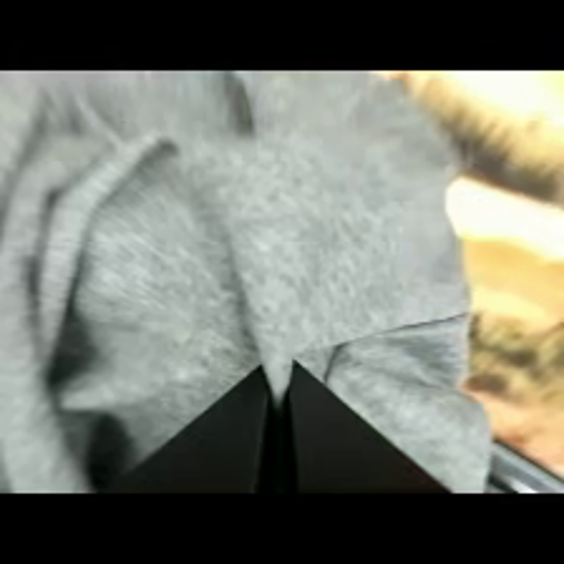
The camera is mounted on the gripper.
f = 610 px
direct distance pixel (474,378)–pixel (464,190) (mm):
82
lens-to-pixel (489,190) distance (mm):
249
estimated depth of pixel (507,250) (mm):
251
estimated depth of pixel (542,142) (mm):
242
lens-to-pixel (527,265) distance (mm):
250
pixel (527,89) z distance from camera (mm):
241
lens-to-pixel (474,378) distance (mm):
263
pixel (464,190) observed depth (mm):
252
